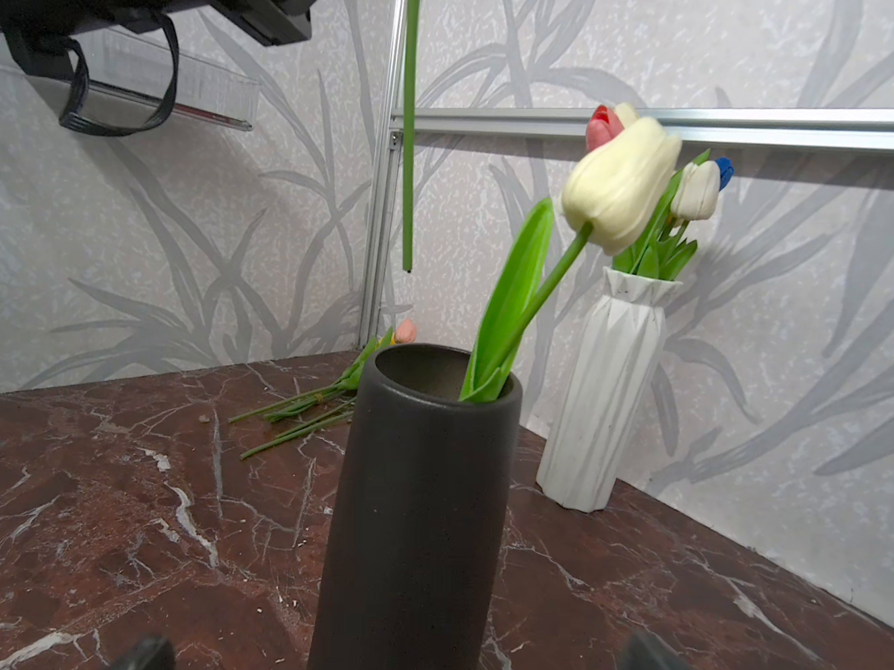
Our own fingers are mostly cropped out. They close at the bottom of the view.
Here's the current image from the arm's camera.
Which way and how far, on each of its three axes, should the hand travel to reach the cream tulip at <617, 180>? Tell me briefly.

8.1cm right, 7.9cm up and 11.0cm forward, gripper frame.

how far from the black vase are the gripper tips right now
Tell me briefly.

The black vase is 9.5cm away.

